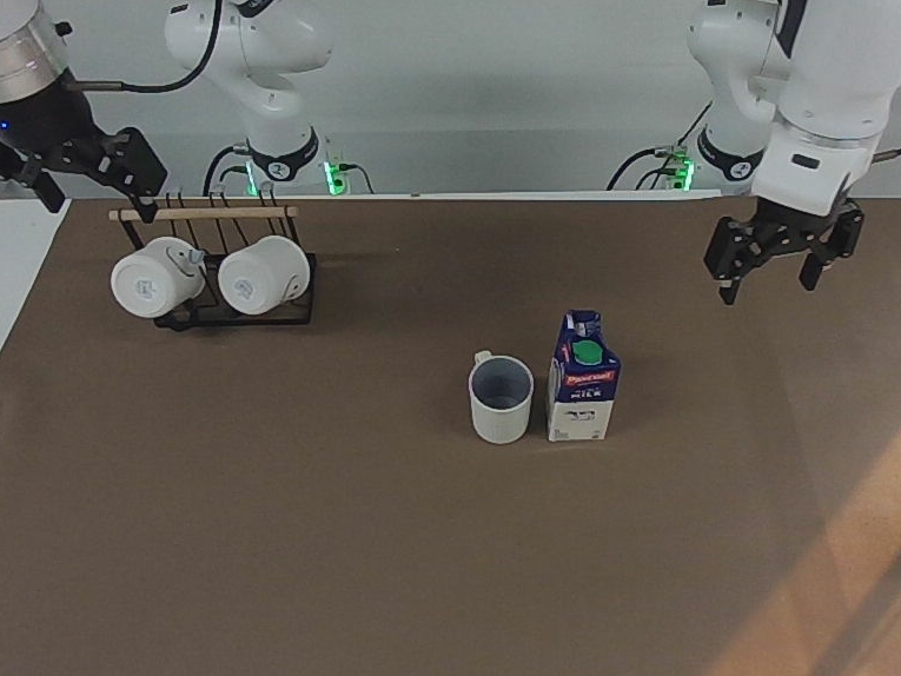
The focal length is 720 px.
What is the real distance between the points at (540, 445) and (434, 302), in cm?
29.3
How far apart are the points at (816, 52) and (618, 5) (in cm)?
120.4
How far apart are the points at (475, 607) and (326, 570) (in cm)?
18.5
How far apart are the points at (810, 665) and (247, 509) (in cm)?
69.6
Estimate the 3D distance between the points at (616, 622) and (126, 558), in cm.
59.2
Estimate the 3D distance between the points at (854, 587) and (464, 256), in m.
0.720
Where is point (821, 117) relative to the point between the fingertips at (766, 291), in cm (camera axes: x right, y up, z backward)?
-2.3, 12.5, 19.2
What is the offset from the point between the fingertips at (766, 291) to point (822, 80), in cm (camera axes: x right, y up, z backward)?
-3.1, 14.6, 21.3
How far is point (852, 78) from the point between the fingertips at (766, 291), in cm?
26.8
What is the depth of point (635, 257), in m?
1.178
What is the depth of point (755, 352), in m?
1.068
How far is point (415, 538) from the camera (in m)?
0.896
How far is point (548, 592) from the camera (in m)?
0.860
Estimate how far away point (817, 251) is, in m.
0.707
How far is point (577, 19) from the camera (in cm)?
164.6
